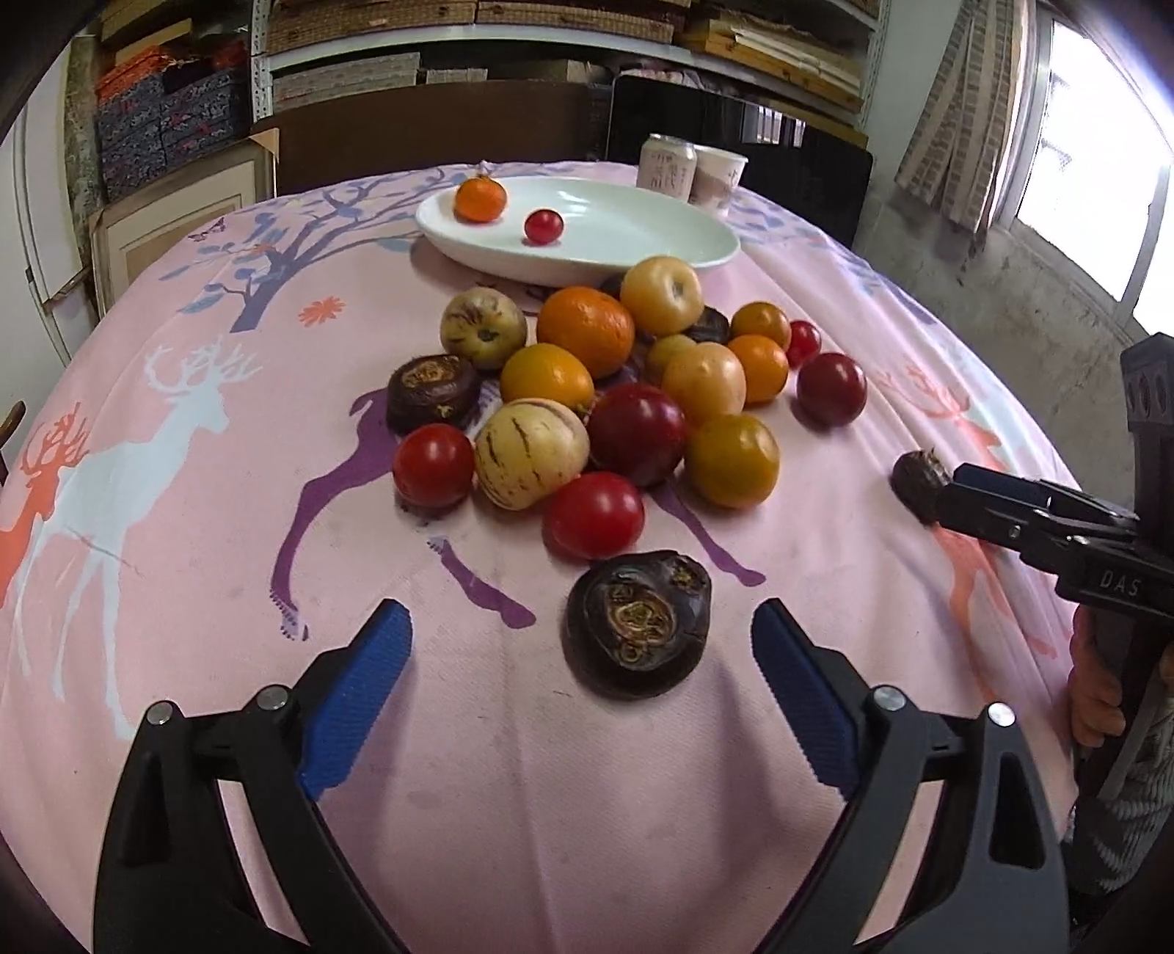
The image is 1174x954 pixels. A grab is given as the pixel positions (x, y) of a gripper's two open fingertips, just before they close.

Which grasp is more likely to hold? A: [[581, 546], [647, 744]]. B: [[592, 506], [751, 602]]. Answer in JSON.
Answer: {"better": "A", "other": "slips"}

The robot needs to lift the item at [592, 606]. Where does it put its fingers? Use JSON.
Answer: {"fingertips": [[547, 573], [723, 680]]}

